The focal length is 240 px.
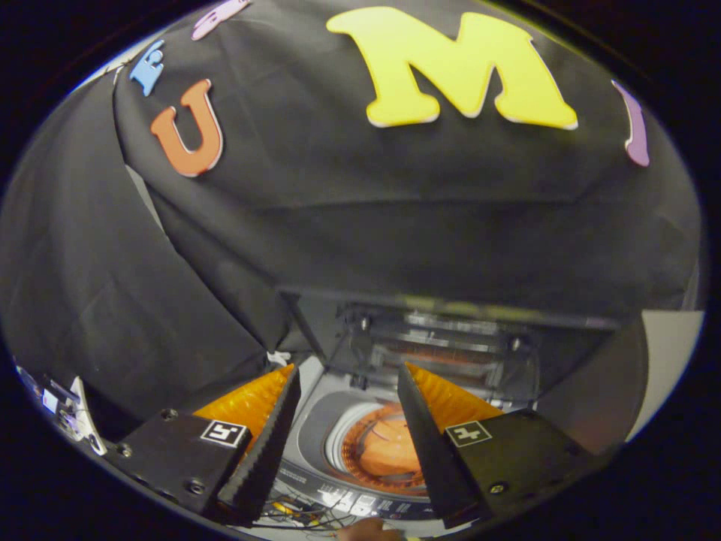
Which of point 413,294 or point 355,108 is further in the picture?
point 413,294

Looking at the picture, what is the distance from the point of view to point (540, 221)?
0.376 meters

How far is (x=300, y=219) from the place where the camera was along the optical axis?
0.565m

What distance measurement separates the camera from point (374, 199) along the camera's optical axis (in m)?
0.467

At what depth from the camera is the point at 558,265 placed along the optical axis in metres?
0.426

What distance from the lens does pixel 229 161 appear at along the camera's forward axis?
0.473m

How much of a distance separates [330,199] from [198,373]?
111.0 centimetres

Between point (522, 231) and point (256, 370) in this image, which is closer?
point (522, 231)

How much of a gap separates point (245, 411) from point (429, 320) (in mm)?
170

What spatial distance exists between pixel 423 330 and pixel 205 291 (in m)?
0.906

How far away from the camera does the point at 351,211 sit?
1.665 ft

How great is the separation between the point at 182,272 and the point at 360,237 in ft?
2.238

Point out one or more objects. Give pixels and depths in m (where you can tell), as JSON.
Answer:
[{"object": "dark panel", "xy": [354, 500]}, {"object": "washing machine", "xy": [316, 429], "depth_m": 0.312}, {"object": "black cloth wall", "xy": [392, 210], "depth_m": 0.477}, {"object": "lid", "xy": [444, 346]}]

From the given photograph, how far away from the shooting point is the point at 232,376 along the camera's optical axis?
104.6cm

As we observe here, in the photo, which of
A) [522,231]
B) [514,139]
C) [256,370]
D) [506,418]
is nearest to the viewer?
[506,418]

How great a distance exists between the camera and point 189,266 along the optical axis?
0.738 metres

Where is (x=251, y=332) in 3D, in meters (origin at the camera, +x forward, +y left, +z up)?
(1.061, 0.528, -0.346)

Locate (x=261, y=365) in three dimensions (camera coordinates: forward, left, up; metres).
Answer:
(1.196, 0.560, -0.620)
